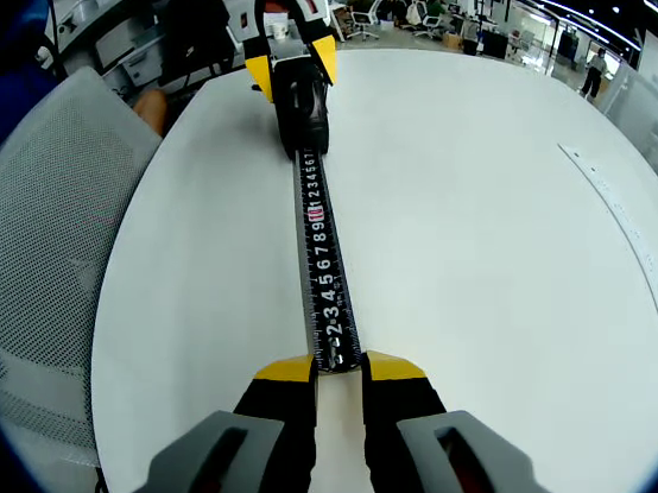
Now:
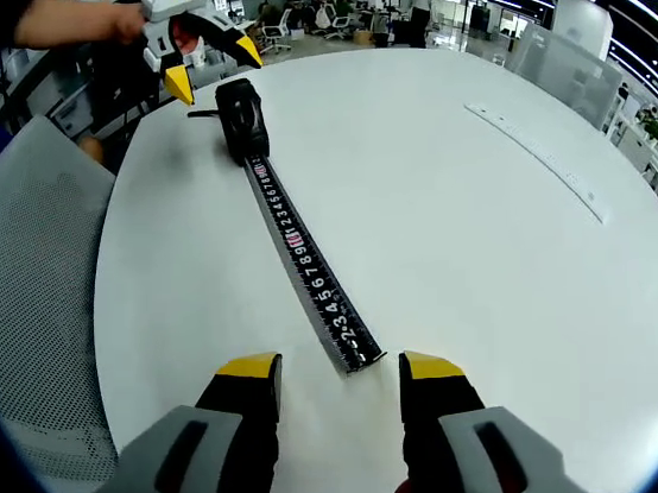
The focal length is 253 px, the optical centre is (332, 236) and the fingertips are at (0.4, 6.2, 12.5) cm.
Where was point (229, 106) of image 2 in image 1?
[286, 86]
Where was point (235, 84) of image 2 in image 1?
[300, 63]
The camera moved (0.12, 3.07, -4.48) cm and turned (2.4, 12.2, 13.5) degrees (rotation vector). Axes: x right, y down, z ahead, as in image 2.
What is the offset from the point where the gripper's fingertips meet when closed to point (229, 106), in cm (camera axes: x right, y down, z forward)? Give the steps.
Match in image 1: (286, 86)
Lens distortion: too large to triangulate
Depth ≈ 21.8 cm
Right of the camera ≈ -10.4 cm
Down from the camera ≈ -13.3 cm
Offset = (right, down, depth) − fingertips = (-10.4, -13.3, 21.8) − (0.4, 6.2, 12.5) = (-10.8, -19.5, 9.3) cm
Would closing now pinch that exact spot? no
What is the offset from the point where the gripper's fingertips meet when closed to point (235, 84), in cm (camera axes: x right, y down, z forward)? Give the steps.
Match in image 1: (300, 63)
Lens distortion: too large to triangulate
Depth ≈ 22.1 cm
Right of the camera ≈ -10.3 cm
Down from the camera ≈ -16.2 cm
Offset = (right, down, depth) − fingertips = (-10.3, -16.2, 22.1) − (0.4, 6.2, 12.5) = (-10.7, -22.4, 9.6) cm
Would closing now pinch that exact spot? no
